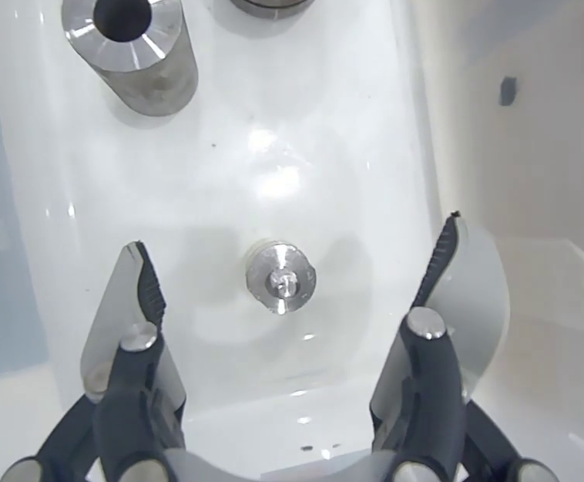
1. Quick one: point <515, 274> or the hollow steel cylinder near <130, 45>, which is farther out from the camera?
point <515, 274>
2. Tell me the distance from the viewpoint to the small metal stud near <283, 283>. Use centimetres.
12.5
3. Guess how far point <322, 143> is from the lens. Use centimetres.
17.4
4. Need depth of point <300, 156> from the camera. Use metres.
0.174
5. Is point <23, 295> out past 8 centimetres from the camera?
Yes
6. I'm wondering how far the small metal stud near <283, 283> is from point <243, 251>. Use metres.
0.054
